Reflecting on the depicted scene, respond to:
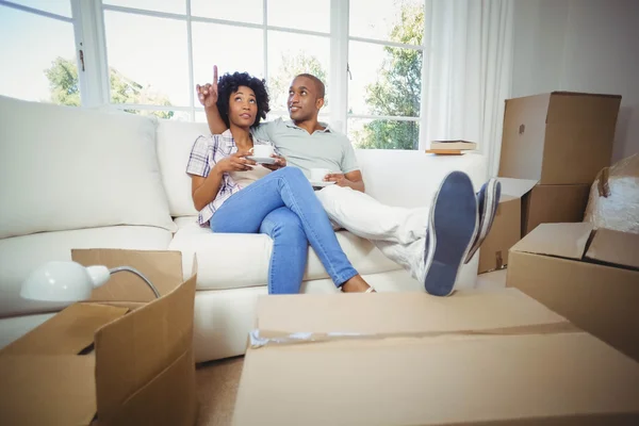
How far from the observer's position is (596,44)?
7.39 ft

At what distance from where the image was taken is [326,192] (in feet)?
3.76

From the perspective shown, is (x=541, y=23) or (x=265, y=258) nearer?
(x=265, y=258)

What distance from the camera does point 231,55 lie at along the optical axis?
1.99 m

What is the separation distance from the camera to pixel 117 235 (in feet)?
3.31

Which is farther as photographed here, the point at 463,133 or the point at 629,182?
the point at 463,133

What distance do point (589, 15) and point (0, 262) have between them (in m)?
3.32

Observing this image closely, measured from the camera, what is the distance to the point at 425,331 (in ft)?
1.51

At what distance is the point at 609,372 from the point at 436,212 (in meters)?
0.36

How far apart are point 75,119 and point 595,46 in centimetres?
301

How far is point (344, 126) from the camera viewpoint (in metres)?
2.22

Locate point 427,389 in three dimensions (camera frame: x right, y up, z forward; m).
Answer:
(0.11, -0.18, 0.34)

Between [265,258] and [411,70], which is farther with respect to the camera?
[411,70]

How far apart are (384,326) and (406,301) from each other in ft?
0.33

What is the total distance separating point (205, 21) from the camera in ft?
6.27

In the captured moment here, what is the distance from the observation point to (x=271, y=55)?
2.05 metres

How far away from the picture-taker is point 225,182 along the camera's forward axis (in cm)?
131

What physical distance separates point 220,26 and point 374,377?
2122 millimetres

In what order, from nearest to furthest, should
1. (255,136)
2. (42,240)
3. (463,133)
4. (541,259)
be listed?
(541,259), (42,240), (255,136), (463,133)

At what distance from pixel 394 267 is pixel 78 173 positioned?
42.8 inches

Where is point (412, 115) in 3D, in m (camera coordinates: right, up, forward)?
(0.67, 0.70, 2.44)

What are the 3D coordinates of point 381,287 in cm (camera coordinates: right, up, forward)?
(21, -25, 114)

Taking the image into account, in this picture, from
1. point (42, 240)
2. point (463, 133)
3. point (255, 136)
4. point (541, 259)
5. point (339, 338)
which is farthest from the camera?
point (463, 133)
